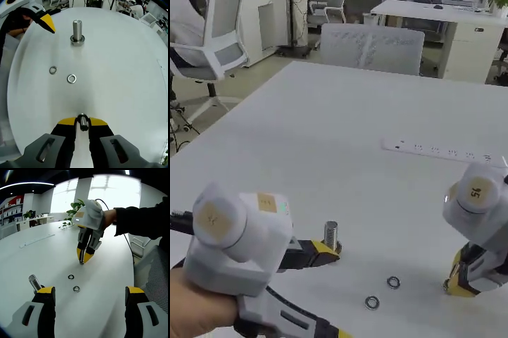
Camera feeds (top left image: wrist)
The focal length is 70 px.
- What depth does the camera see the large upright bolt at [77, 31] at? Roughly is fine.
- Depth: 13 cm.
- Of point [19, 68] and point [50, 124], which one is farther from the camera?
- My answer is point [19, 68].
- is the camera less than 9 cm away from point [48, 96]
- no
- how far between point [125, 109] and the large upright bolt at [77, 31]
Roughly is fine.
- Approximately 20 cm.
